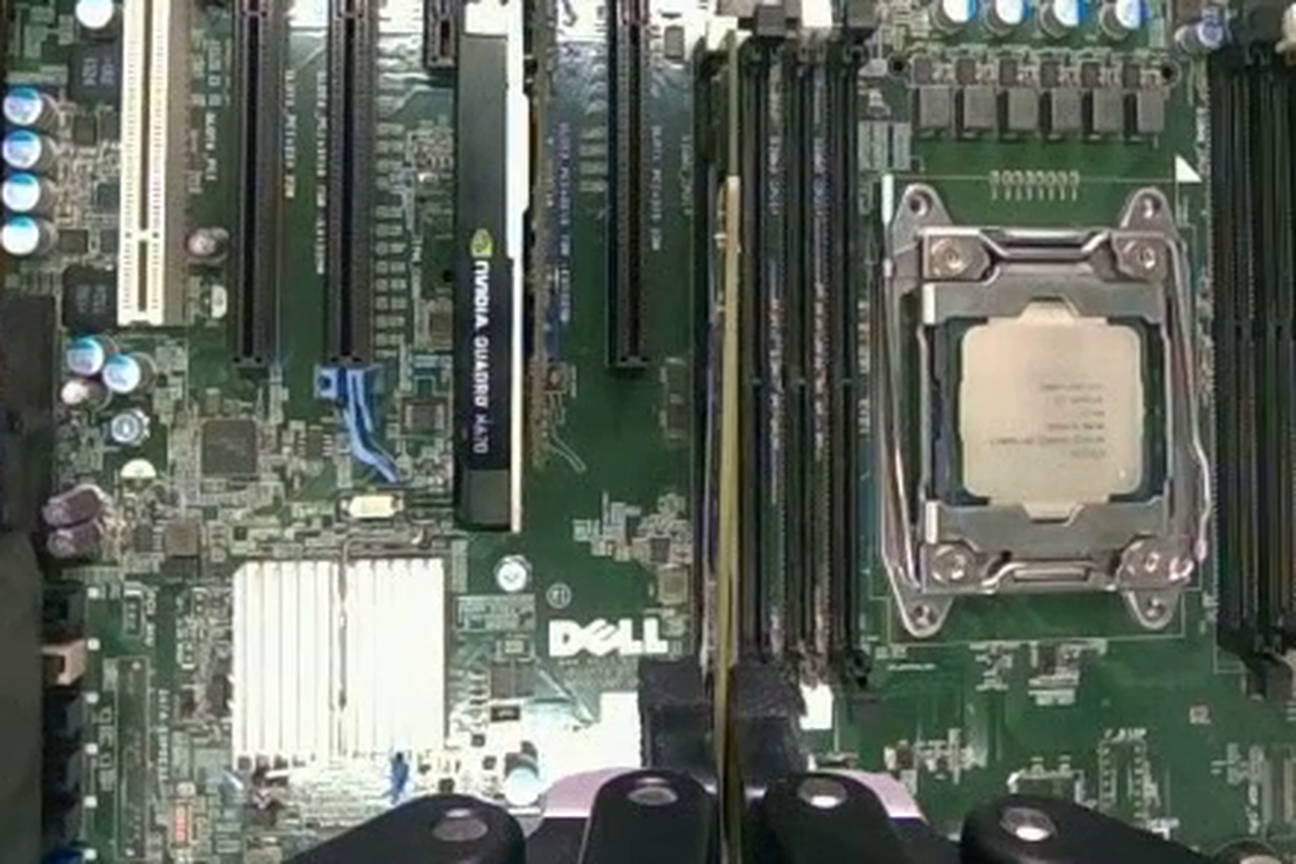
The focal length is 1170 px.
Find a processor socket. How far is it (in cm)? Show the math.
Position in the image: (1041, 465)
Endpoints: (1033, 232), (1046, 590)
Size in pixels = √((1046 − 1033)² + (590 − 232)²) = 358 px
Actual size ≈ 8.2 cm
Depth = focal length × actual size ÷ size in pixels = 1170 × 8.2 ÷ 358 = 26.8 cm
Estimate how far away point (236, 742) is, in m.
0.24
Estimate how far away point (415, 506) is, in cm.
25.7
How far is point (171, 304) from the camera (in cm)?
24.3
